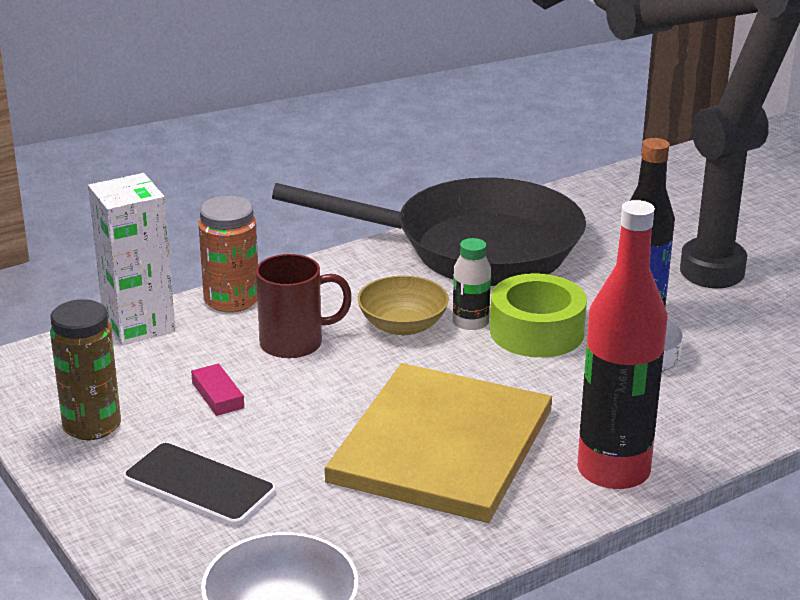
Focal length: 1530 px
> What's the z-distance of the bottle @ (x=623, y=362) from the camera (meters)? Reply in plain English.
The z-distance from the camera to the bottle @ (x=623, y=362) is 1.48 metres.
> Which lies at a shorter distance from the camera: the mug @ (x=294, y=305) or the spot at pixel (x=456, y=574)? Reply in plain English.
Between the mug @ (x=294, y=305) and the spot at pixel (x=456, y=574), the one closer to the camera is the spot at pixel (x=456, y=574).
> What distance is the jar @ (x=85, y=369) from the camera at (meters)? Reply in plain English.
The jar @ (x=85, y=369) has a depth from the camera of 1.57 metres.
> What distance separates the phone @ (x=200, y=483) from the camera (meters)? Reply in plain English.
Looking through the camera, the phone @ (x=200, y=483) is about 1.54 metres away.
